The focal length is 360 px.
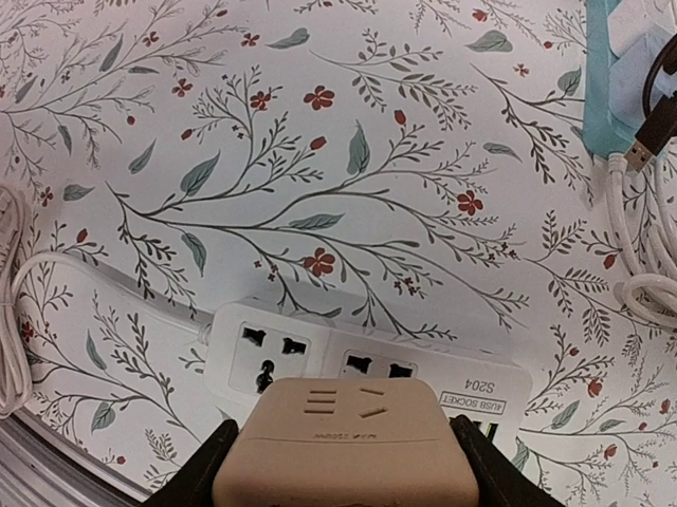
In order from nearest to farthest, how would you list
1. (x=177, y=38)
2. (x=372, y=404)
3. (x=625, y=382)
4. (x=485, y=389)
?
(x=372, y=404), (x=485, y=389), (x=625, y=382), (x=177, y=38)

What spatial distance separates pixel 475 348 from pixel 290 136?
0.515 feet

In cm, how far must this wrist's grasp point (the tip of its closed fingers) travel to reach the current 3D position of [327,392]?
1.4

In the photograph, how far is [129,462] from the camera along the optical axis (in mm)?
187

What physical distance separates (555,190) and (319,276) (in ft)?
0.485

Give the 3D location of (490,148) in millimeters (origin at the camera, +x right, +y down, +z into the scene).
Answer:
(87, -60, 191)

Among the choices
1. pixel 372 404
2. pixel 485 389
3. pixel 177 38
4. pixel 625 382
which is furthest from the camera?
pixel 177 38

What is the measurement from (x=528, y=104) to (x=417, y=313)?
5.79 inches

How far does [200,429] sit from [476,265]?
7.32 inches

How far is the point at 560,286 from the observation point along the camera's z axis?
0.599 feet

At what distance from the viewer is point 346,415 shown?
0.084 metres

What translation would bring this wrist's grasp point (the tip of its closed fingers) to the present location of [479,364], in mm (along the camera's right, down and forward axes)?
(64, 1, 61)

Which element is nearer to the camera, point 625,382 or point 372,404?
point 372,404

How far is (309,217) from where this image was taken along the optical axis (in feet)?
0.634

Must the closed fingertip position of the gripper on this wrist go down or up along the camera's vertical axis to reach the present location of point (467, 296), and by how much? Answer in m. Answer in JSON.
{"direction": "up", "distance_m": 0.028}

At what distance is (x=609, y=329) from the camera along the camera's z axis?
17.8 cm

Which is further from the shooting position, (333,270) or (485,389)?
(333,270)

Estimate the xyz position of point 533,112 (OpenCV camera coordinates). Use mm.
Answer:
(121, -87, 191)

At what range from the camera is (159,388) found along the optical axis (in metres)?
0.190

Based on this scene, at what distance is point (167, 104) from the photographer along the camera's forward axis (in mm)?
204

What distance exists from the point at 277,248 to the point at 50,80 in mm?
260

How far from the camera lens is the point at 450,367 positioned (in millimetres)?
155

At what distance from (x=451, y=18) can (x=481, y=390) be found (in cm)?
22.7

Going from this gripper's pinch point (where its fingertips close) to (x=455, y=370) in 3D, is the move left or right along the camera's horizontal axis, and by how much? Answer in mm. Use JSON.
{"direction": "right", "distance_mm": 52}

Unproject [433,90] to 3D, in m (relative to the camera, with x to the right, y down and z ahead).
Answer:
(0.055, -0.096, 0.195)

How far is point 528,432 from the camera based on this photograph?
176 mm

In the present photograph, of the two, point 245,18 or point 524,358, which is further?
point 245,18
